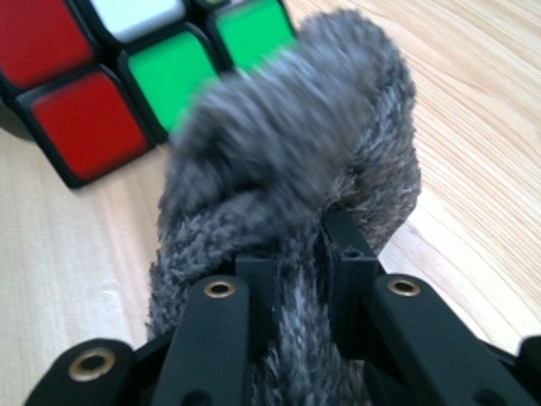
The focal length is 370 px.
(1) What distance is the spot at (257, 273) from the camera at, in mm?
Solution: I'd say 76 millimetres.
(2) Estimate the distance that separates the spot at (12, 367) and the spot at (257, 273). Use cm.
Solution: roughly 15 centimetres
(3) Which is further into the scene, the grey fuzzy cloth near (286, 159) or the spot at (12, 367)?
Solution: The spot at (12, 367), by depth.
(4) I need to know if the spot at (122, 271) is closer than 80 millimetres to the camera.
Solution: no
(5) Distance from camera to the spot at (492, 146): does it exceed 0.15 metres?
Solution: yes
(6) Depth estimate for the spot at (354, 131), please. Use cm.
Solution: Approximately 9 centimetres.
